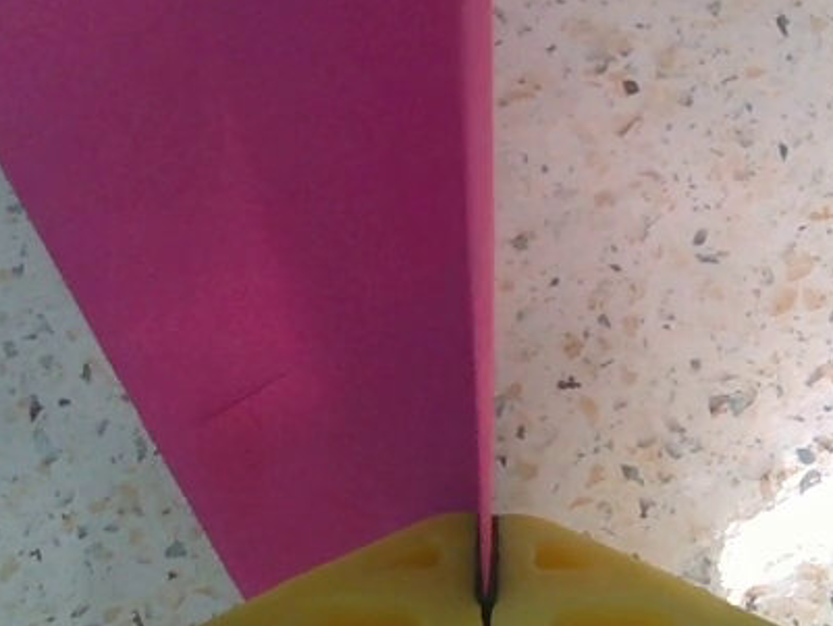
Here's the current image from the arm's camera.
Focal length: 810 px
Find: distance between gripper tips and the pink paper at [229, 140].
=> around 6 centimeters
